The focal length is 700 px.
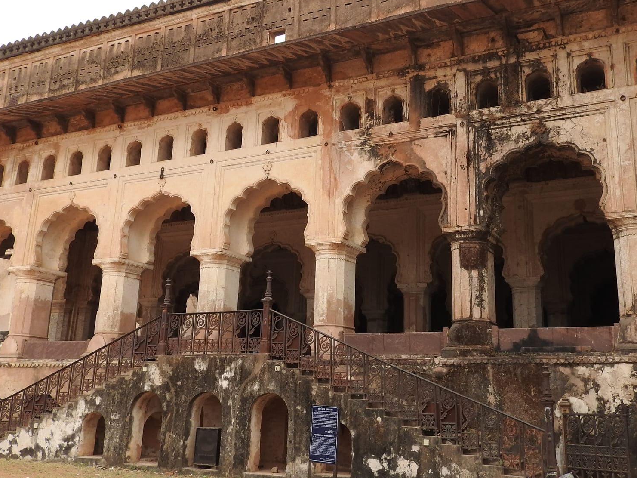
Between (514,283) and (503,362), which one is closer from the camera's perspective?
(503,362)

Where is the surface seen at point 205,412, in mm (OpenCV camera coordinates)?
(-2194, 3383, 13846)

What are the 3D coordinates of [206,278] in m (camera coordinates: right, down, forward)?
(-2.46, 0.87, 15.58)

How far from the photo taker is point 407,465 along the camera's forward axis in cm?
1057

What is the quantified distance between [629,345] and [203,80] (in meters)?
10.6

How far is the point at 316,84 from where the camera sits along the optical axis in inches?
602

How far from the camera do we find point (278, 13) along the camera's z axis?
15.6m

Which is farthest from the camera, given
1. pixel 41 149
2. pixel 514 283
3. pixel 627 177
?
pixel 41 149

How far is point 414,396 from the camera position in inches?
459

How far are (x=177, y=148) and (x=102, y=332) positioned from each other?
4.63m

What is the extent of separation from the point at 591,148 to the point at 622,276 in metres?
2.35

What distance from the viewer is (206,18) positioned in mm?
16653

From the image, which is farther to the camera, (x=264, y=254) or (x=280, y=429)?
(x=264, y=254)

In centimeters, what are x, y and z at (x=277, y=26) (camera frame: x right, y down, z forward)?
(-91, -475, 1555)

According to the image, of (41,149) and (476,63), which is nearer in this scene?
(476,63)

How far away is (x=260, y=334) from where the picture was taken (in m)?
13.0

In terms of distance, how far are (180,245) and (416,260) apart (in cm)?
766

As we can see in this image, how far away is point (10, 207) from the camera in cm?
1888

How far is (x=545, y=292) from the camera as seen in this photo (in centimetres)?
1735

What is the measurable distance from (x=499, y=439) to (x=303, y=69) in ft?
28.7

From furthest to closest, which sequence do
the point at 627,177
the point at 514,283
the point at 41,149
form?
the point at 41,149
the point at 514,283
the point at 627,177

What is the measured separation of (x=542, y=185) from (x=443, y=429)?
7405 mm

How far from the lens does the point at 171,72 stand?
51.2 feet
